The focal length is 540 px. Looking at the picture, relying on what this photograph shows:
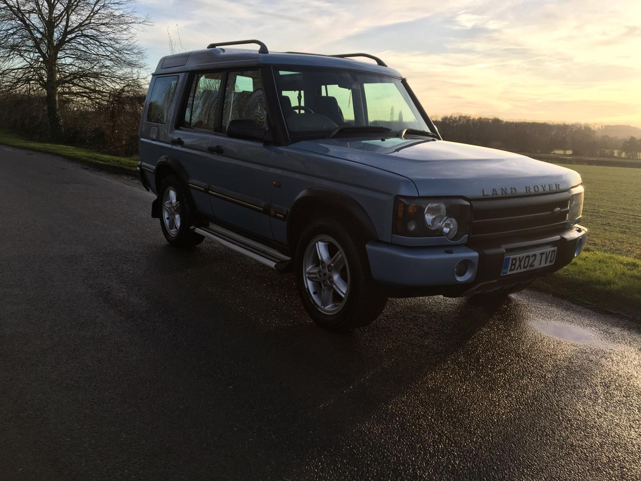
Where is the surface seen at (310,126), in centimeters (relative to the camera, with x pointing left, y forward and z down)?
(8, 473, -99)

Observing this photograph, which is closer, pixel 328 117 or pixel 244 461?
pixel 244 461

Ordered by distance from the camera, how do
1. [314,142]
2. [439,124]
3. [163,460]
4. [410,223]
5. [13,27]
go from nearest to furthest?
[163,460] < [410,223] < [314,142] < [439,124] < [13,27]

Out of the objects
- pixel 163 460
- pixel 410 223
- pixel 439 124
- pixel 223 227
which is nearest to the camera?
pixel 163 460

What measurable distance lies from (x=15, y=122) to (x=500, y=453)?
38.6m

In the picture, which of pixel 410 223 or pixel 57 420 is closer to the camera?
pixel 57 420

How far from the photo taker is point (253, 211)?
4961mm

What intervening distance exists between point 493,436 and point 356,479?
864 millimetres

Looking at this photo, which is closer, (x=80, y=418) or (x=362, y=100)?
(x=80, y=418)

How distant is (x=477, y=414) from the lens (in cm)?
312

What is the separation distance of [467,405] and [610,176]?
52803mm

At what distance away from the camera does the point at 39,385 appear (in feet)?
10.7

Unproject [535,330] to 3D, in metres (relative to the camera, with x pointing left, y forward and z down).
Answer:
(-1.78, 4.50, 0.75)

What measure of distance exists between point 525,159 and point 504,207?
102 centimetres

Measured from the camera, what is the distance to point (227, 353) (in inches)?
150

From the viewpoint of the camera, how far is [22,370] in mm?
3453

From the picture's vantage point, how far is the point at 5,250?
20.7 ft

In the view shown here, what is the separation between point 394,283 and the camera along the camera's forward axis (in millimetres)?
3607

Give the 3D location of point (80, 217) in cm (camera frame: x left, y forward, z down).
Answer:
(373, 841, -36)

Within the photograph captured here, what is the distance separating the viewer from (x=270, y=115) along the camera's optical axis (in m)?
4.70

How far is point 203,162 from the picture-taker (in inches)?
224

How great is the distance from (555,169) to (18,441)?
13.6 feet

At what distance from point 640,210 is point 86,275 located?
25422mm
